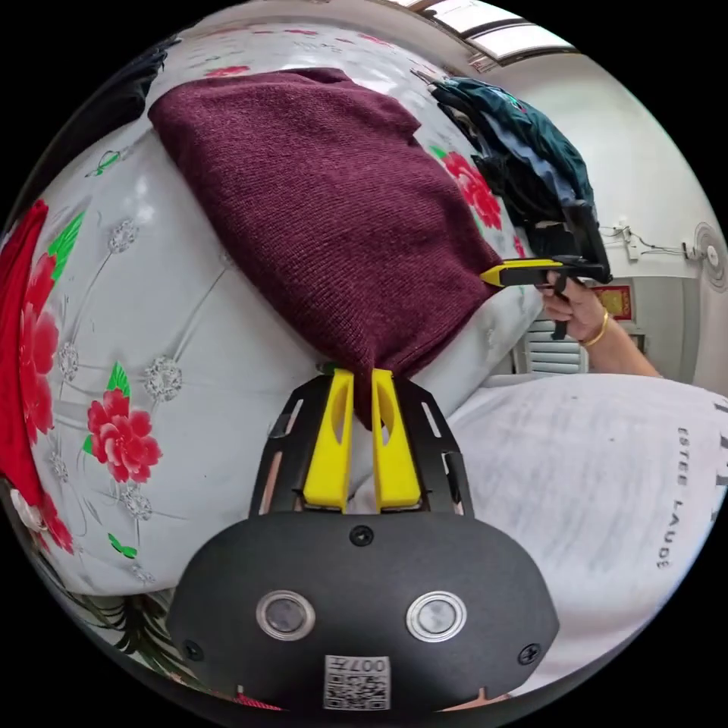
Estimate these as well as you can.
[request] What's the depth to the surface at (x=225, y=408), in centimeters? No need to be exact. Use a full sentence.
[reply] The surface at (x=225, y=408) is at a depth of 16 cm.
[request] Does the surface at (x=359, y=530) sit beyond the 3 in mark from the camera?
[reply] no
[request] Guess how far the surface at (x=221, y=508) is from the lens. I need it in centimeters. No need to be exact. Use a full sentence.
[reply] The distance from the camera to the surface at (x=221, y=508) is 16 cm.
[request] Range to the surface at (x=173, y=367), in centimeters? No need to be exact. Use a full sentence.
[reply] From the lens, the surface at (x=173, y=367) is about 14 cm away.
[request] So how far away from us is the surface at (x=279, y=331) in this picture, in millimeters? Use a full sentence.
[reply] The depth of the surface at (x=279, y=331) is 185 mm.
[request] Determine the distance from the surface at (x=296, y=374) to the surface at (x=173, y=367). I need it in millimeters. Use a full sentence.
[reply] The distance from the surface at (x=296, y=374) to the surface at (x=173, y=367) is 114 mm.
